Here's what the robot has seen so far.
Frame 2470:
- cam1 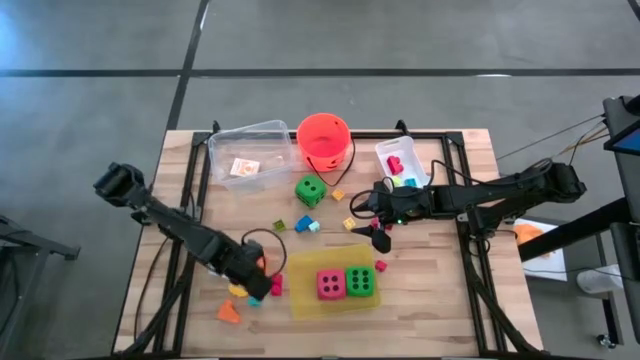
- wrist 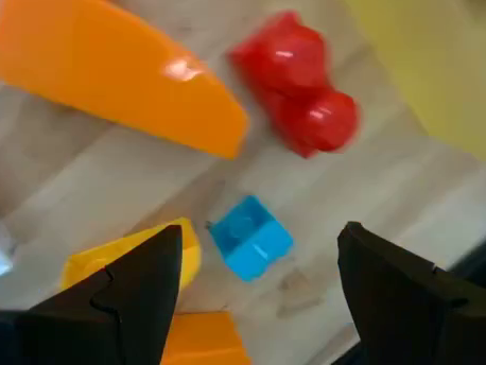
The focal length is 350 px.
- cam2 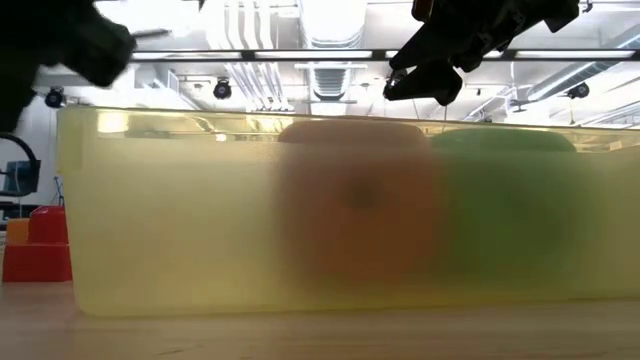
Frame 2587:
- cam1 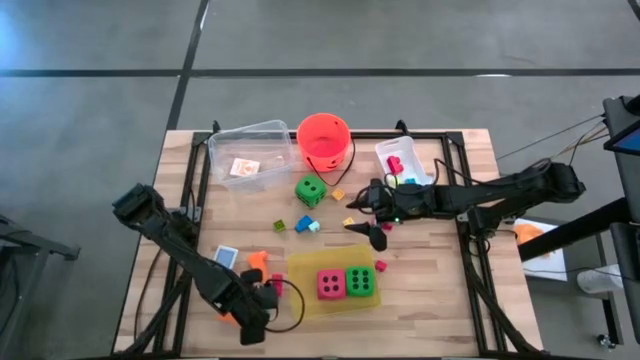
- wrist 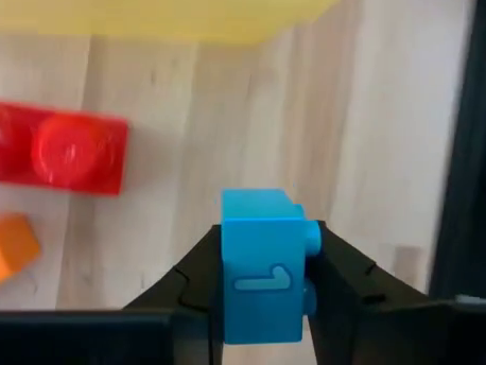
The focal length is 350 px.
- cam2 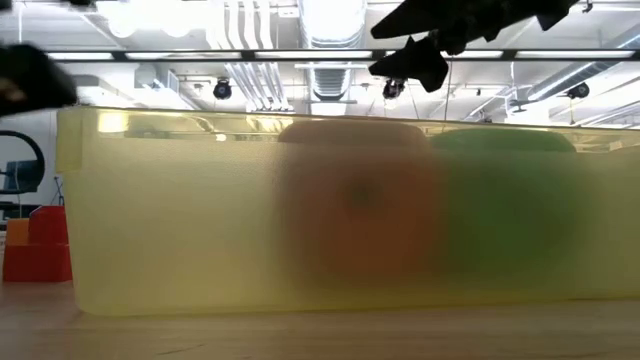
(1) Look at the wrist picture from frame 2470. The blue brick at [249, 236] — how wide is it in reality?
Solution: 3.3 centimetres.
